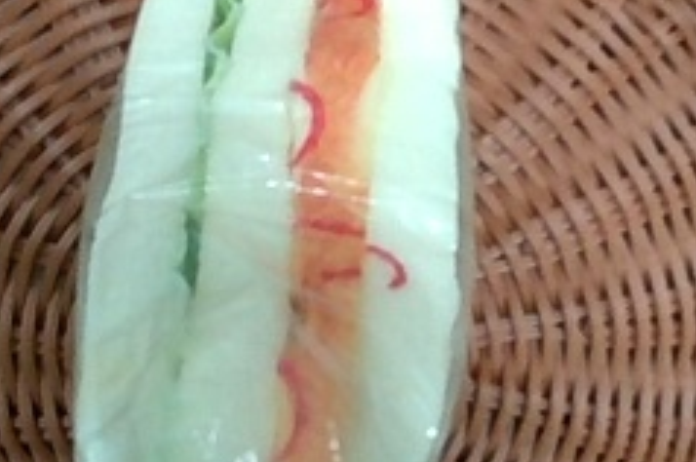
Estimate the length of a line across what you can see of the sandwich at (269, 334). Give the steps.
Real size ≈ 4.9 cm
Opposite edges: (77, 332), (466, 337)
Size in pixels = √((466 − 77)² + (337 − 332)²) = 389 px
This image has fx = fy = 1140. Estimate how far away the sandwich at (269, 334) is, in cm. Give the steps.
Depth = focal length × real size / size in pixels = 1140 × 4.9 / 389 = 14.4 cm
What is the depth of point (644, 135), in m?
0.232
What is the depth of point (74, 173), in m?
0.229
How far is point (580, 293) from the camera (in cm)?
23.8
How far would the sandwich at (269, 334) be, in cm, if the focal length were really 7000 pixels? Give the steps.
Depth = focal length × real size / size in pixels = 7000 × 4.9 / 389 = 88.2 cm
